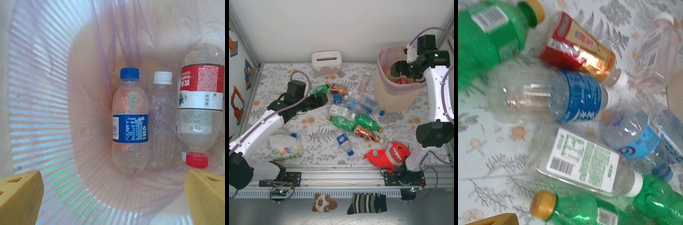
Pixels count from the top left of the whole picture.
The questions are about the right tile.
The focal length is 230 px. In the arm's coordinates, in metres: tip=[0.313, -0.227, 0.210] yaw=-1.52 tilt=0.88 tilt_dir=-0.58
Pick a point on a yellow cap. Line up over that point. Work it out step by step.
Yellow cap: at (543, 205)
Where the gripper would land: (502, 205)
Offset right in the image: about 0.031 m
Offset up in the image: about 0.000 m
Image right, in the arm's axes = (cos(yaw), sin(yaw)) = (cos(-1.52), sin(-1.52)) = (0.051, -0.999)
Image up, in the arm's axes = (-sin(yaw), cos(yaw)) = (0.999, 0.051)
Move = offset right * image right + offset up * image up = 0.031 * (0.051, -0.999) + 0.000 * (0.999, 0.051) = (0.002, -0.031) m
Target = tip + move = (0.313, -0.227) + (0.002, -0.031) = (0.315, -0.258) m
Distance to move = sqrt(0.002^2 + (-0.031)^2) = 0.031 m
Lined up before the move (within 0.02 m)? 0.031 >= 0.02, so no
